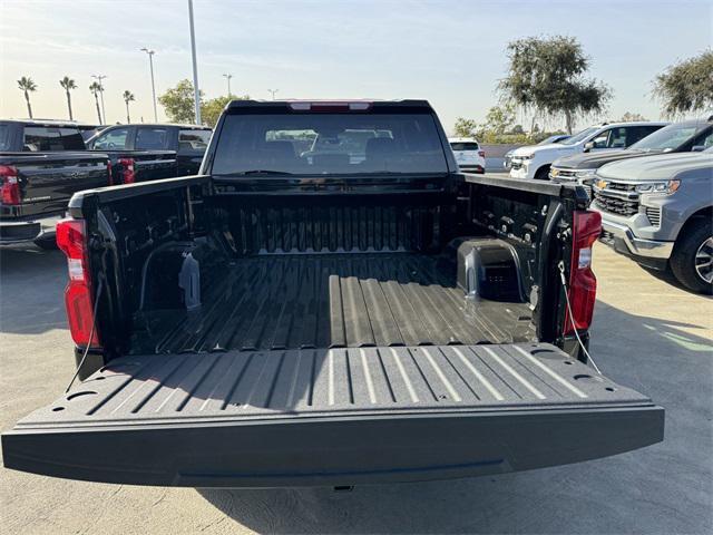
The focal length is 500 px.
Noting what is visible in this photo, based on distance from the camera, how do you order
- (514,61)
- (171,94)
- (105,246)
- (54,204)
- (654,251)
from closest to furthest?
(105,246), (654,251), (54,204), (514,61), (171,94)

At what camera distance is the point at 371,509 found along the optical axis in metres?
2.53

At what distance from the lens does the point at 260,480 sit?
1.80 metres

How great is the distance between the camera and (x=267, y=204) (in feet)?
13.5

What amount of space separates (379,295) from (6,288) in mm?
6020

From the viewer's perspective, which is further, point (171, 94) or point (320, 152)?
point (171, 94)

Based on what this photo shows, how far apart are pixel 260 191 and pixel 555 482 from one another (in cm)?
285

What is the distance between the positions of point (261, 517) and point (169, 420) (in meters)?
0.99

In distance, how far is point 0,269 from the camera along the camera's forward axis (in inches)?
308

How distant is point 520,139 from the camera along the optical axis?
1468 inches

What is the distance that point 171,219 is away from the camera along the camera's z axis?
3369 mm

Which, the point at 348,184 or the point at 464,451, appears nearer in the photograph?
the point at 464,451

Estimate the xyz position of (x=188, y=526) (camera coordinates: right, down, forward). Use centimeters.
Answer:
(-80, 124, 242)

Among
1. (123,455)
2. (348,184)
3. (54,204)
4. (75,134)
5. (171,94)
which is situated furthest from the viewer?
(171,94)

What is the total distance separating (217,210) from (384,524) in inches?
105

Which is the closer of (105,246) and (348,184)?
(105,246)

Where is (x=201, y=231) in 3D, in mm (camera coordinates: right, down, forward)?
(-1199, -279, 3895)

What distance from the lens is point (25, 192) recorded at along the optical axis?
678 centimetres

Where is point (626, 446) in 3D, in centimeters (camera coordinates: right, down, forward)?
(101, 67, 188)

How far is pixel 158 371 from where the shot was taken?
224 centimetres

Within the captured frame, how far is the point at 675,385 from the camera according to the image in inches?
151

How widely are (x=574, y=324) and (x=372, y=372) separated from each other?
1056 mm

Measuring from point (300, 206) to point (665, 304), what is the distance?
444 centimetres
